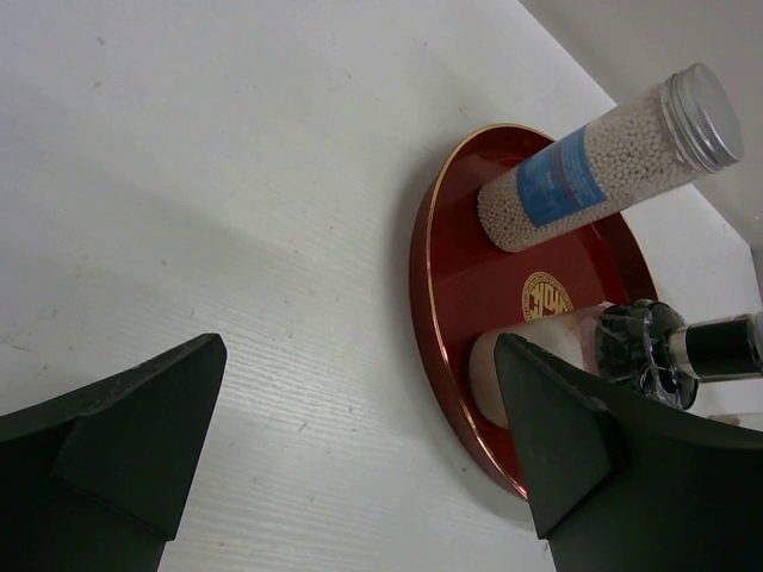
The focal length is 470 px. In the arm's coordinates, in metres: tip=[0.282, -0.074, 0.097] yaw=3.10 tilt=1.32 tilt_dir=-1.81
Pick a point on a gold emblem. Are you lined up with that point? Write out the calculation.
Gold emblem: at (544, 294)
Where the gripper would land if lowered straight down: (250, 383)
Offset right in the image ≈ 0.231 m
Offset up in the image ≈ 0.093 m
Image right, in the arm's axes = (cos(yaw), sin(yaw)) = (cos(3.10), sin(3.10)) = (-0.999, 0.042)
Image up, in the arm's axes = (-sin(yaw), cos(yaw)) = (-0.042, -0.999)
Move = offset right × image right + offset up × image up = 0.231 × (-0.999, 0.042) + 0.093 × (-0.042, -0.999) = (-0.235, -0.083) m
New position = tip + move = (0.282, -0.074) + (-0.235, -0.083) = (0.047, -0.157) m
Distance to move = √((-0.235)² + (-0.083)²) = 0.249 m
Lined up (within 0.02 m)? 0.249 ≥ 0.02, so no
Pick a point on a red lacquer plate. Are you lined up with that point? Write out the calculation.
Red lacquer plate: at (472, 288)
Where the gripper would land if lowered straight down: (250, 383)
Offset right in the image ≈ 0.148 m
Offset up in the image ≈ 0.079 m
Image right, in the arm's axes = (cos(yaw), sin(yaw)) = (cos(3.10), sin(3.10)) = (-0.999, 0.042)
Image up, in the arm's axes = (-sin(yaw), cos(yaw)) = (-0.042, -0.999)
Move = offset right × image right + offset up × image up = 0.148 × (-0.999, 0.042) + 0.079 × (-0.042, -0.999) = (-0.151, -0.073) m
New position = tip + move = (0.282, -0.074) + (-0.151, -0.073) = (0.131, -0.147) m
Distance to move = √((-0.151)² + (-0.073)²) = 0.168 m
Lined up (within 0.02 m)? 0.168 ≥ 0.02, so no
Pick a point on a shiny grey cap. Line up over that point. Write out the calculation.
Shiny grey cap: at (706, 122)
Where the gripper would land if lowered straight down: (250, 383)
Offset right in the image ≈ 0.159 m
Offset up in the image ≈ 0.123 m
Image right, in the arm's axes = (cos(yaw), sin(yaw)) = (cos(3.10), sin(3.10)) = (-0.999, 0.042)
Image up, in the arm's axes = (-sin(yaw), cos(yaw)) = (-0.042, -0.999)
Move = offset right × image right + offset up × image up = 0.159 × (-0.999, 0.042) + 0.123 × (-0.042, -0.999) = (-0.164, -0.116) m
New position = tip + move = (0.282, -0.074) + (-0.164, -0.116) = (0.118, -0.190) m
Distance to move = √((-0.164)² + (-0.116)²) = 0.201 m
Lined up to begin with (within 0.02 m)? 0.201 ≥ 0.02, so no
